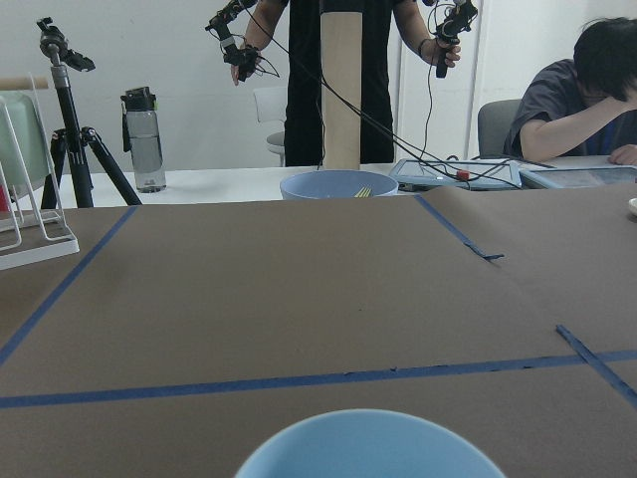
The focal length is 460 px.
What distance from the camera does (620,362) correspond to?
31.0 centimetres

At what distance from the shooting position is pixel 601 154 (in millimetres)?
1485

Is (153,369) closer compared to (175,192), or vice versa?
(153,369)

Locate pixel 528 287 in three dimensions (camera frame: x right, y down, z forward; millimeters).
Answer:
(186, 40, 411)

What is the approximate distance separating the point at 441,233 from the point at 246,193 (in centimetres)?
62.9

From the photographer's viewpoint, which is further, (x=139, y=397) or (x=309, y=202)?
(x=309, y=202)

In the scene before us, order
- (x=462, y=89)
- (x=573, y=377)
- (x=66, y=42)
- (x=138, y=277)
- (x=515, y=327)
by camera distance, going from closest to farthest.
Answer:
(x=573, y=377)
(x=515, y=327)
(x=138, y=277)
(x=66, y=42)
(x=462, y=89)

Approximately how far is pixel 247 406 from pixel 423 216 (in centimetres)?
38.7

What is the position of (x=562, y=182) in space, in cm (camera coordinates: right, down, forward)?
(53.3, -12.9, 101.0)

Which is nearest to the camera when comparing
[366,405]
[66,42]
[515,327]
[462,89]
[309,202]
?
[366,405]

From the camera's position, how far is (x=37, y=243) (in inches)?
19.58

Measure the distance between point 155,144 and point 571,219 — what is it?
0.864m

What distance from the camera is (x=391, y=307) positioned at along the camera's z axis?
38.1cm

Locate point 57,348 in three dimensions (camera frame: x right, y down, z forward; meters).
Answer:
(-0.188, 0.076, 0.332)

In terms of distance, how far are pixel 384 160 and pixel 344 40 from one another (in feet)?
1.391

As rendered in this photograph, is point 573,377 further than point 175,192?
No

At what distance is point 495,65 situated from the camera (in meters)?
2.469

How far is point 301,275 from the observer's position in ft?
1.435

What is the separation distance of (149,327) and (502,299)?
0.944 ft

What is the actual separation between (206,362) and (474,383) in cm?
17.6

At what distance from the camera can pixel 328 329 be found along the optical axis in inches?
13.85

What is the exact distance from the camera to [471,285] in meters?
0.415

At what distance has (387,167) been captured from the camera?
1.283 m
